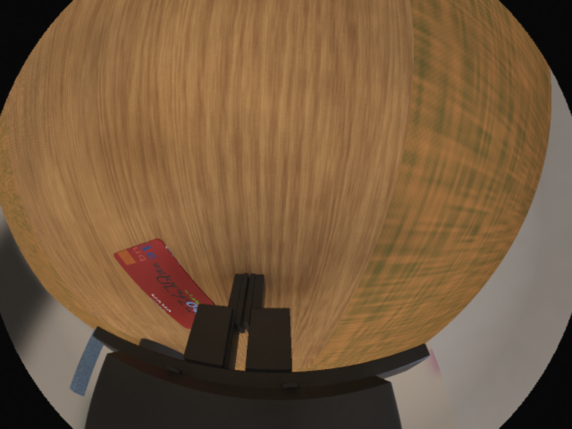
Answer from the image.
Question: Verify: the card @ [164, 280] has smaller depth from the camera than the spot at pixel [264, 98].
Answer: No.

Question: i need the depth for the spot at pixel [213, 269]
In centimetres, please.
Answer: It's roughly 8.3 centimetres from the lens.

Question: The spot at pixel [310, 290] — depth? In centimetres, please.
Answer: Estimated at 9.1 centimetres.

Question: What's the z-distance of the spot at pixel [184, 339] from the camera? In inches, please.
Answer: That's 5.5 inches.

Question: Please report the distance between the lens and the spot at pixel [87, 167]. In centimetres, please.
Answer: The camera is 5.4 centimetres from the spot at pixel [87, 167].

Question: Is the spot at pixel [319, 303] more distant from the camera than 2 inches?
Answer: Yes.

